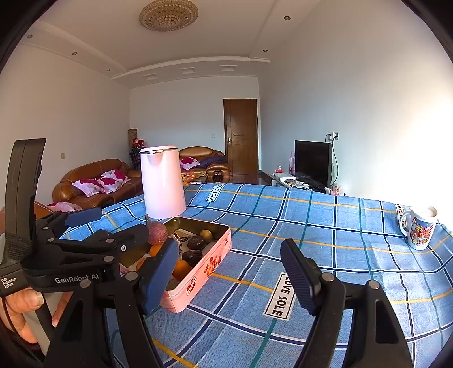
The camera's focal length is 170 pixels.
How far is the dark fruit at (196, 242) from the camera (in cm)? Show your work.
Physical size ~ 3.9 cm
Endpoints: (187, 242), (206, 243)
Size in pixels = sqrt((206 - 187)**2 + (243 - 242)**2) = 19 px
Distance from the camera = focal length * physical size / size in pixels = 170 * 3.9 / 19 = 34.9 cm
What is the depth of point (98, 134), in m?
2.738
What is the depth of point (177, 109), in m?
3.953
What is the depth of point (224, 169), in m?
3.518
